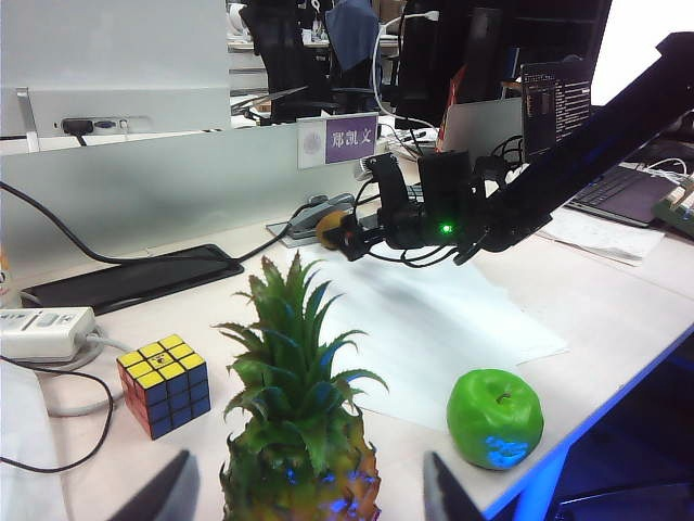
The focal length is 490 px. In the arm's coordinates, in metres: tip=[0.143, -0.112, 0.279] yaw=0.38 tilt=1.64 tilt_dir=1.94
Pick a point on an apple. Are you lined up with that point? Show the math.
Apple: pixel (495, 413)
Going straight down, the gripper lands: below the image
Error right in the image ≈ 0.120 m
Error up in the image ≈ 0.244 m
Image right, in the arm's axes = (cos(yaw), sin(yaw)) = (cos(0.38), sin(0.38)) = (0.929, 0.371)
Image up, in the arm's axes = (-sin(yaw), cos(yaw)) = (-0.371, 0.929)
Move = error right × image right + error up × image up = 0.120 × (0.929, 0.371) + 0.244 × (-0.371, 0.929) = (0.021, 0.271) m
New position = tip + move = (0.143, -0.112) + (0.021, 0.271) = (0.164, 0.159) m
Distance to move = √(0.021² + 0.271²) = 0.272 m
Lined up (within 0.02 m)? 0.272 ≥ 0.02, so no
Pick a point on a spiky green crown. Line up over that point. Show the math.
Spiky green crown: pixel (293, 396)
Going straight down, the gripper lands: below the image
Error right in the image ≈ -0.027 m
Error up in the image ≈ 0.144 m
Image right, in the arm's axes = (cos(yaw), sin(yaw)) = (cos(0.38), sin(0.38)) = (0.929, 0.371)
Image up, in the arm's axes = (-sin(yaw), cos(yaw)) = (-0.371, 0.929)
Move = error right × image right + error up × image up = -0.027 × (0.929, 0.371) + 0.144 × (-0.371, 0.929) = (-0.079, 0.124) m
New position = tip + move = (0.143, -0.112) + (-0.079, 0.124) = (0.064, 0.012) m
Distance to move = √((-0.079)² + 0.124²) = 0.147 m
Lined up already (within 0.02 m)? 0.147 ≥ 0.02, so no
